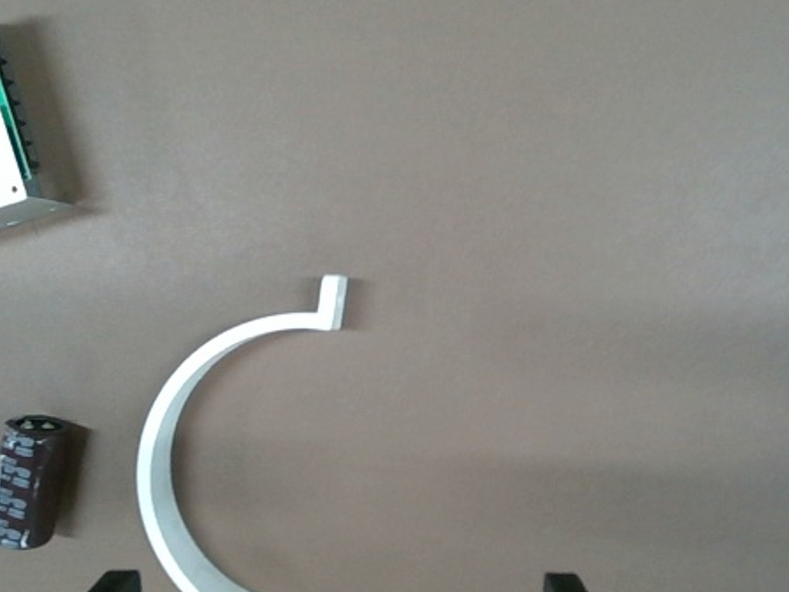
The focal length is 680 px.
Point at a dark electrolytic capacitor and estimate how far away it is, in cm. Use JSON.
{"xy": [34, 445], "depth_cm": 32.8}
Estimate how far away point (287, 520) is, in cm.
34.9
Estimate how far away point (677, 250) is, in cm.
31.7
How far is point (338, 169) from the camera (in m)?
0.325
